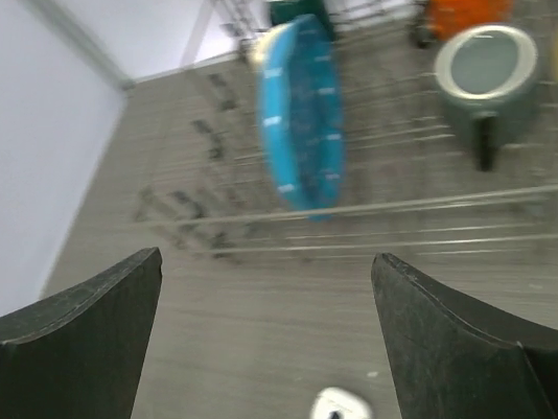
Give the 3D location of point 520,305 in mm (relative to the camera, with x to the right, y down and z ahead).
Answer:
(221, 88, 373)

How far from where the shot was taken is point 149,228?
646mm

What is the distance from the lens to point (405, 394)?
0.373 feet

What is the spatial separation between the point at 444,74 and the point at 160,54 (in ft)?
2.129

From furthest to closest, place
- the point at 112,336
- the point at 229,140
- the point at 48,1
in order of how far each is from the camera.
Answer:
the point at 48,1
the point at 229,140
the point at 112,336

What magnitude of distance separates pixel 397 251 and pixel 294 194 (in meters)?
0.165

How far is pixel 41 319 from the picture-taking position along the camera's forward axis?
8.4 cm

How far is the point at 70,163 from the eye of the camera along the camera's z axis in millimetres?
823

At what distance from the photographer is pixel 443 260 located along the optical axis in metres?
0.423

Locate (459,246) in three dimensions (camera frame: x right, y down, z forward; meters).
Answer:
(0.185, 0.038, 0.422)

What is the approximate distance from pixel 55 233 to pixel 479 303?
84.7cm

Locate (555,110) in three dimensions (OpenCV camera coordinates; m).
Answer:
(0.277, -0.099, 0.412)

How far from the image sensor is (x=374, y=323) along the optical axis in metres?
0.423

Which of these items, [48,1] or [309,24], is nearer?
[309,24]

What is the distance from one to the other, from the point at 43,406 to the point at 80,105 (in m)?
0.896

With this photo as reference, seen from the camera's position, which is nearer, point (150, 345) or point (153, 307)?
point (153, 307)

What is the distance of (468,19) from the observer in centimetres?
46.1

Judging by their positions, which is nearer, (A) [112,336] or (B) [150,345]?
(A) [112,336]

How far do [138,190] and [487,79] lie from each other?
21.94 inches

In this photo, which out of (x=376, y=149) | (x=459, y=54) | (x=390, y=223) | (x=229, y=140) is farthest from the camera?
(x=229, y=140)

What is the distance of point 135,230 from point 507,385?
0.654 meters

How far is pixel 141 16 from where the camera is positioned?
0.766 m

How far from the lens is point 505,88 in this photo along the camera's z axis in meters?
0.341
